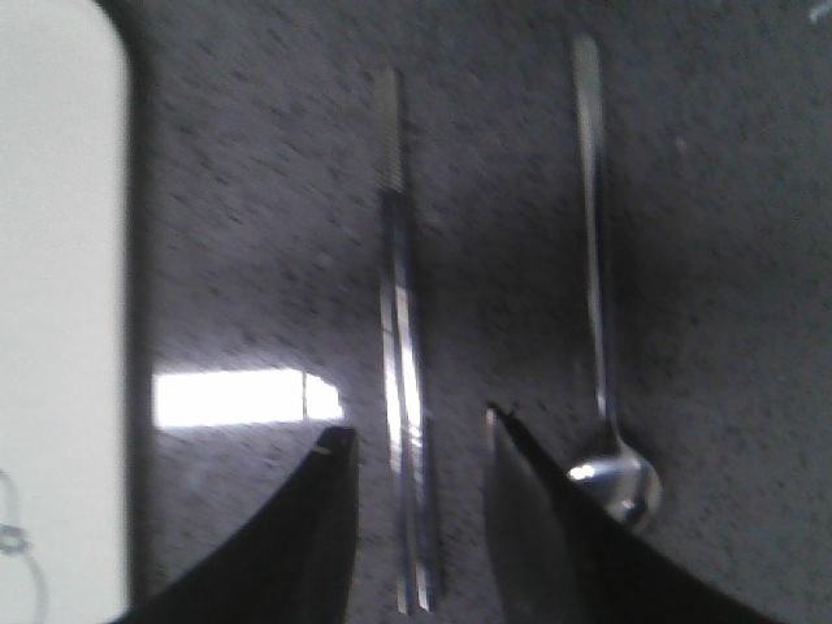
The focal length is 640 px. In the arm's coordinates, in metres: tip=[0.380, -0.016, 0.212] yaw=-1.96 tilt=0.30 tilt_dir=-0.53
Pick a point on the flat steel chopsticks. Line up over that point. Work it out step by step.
Flat steel chopsticks: pixel (401, 391)
Where the gripper would land: (413, 374)
Offset right in the picture ≈ -0.004 m
Offset up in the picture ≈ -0.006 m
Picture right, in the arm's axes = (cos(yaw), sin(yaw)) = (cos(-1.96), sin(-1.96)) = (-0.379, -0.925)
Picture up, in the arm's axes = (-sin(yaw), cos(yaw)) = (0.925, -0.379)
Move = offset right × picture right + offset up × picture up = -0.004 × (-0.379, -0.925) + (-0.006) × (0.925, -0.379) = (-0.004, 0.006) m
Goal = tip + move = (0.380, -0.016) + (-0.004, 0.006) = (0.376, -0.010) m
Length of the move = √((-0.004)² + 0.006²) = 0.007 m
Already lined up (within 0.02 m)? 0.007 < 0.02, so yes
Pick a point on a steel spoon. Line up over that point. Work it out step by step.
Steel spoon: pixel (601, 299)
Where the gripper would land: (413, 374)
Offset right in the picture ≈ 0.064 m
Offset up in the picture ≈ 0.023 m
Picture right, in the arm's axes = (cos(yaw), sin(yaw)) = (cos(-1.96), sin(-1.96)) = (-0.379, -0.925)
Picture up, in the arm's axes = (-sin(yaw), cos(yaw)) = (0.925, -0.379)
Move = offset right × picture right + offset up × picture up = 0.064 × (-0.379, -0.925) + 0.023 × (0.925, -0.379) = (-0.003, -0.068) m
Goal = tip + move = (0.380, -0.016) + (-0.003, -0.068) = (0.377, -0.084) m
Length of the move = √((-0.003)² + (-0.068)²) = 0.068 m
Already lined up (within 0.02 m)? 0.068 ≥ 0.02, so no
